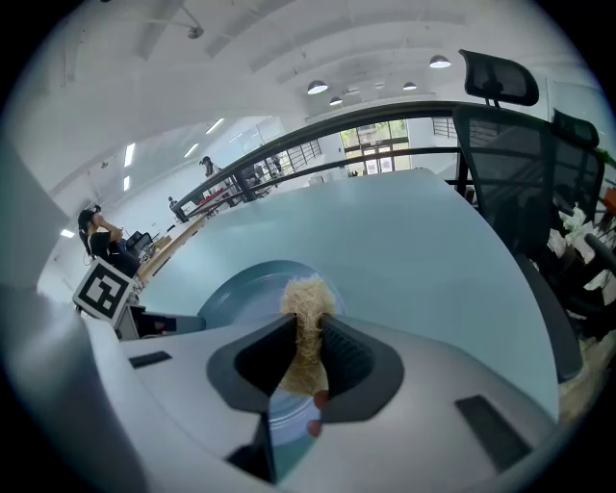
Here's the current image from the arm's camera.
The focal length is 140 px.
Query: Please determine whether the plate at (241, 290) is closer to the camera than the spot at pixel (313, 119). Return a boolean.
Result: True
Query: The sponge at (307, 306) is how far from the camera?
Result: About 0.102 meters
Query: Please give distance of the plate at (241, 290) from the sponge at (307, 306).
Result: About 0.194 meters
